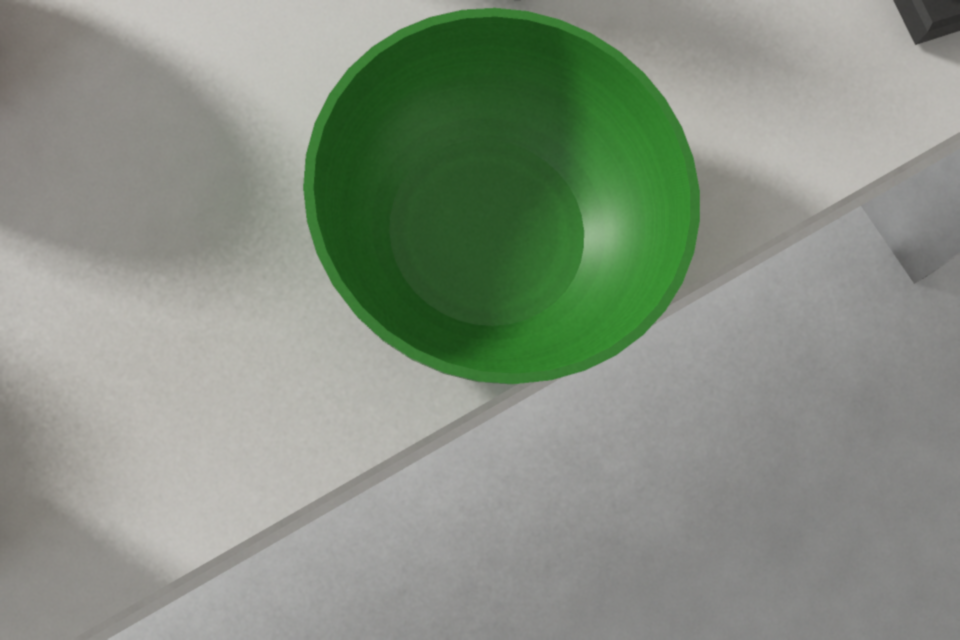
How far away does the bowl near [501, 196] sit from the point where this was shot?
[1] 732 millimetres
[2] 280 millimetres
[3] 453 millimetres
3
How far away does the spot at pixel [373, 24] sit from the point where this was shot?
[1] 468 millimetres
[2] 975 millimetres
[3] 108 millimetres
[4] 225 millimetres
1
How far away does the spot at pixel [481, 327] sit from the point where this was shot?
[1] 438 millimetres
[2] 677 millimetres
1
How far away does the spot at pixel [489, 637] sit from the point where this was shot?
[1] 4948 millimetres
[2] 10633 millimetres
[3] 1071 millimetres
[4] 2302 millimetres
3
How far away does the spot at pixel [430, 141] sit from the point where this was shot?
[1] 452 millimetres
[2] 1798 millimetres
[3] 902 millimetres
1
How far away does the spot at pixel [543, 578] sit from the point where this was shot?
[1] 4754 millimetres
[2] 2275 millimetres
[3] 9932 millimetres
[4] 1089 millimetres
4
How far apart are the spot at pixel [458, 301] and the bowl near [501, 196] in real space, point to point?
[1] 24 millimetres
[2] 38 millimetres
2
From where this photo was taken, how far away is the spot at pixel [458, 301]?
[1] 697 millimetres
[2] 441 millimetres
2
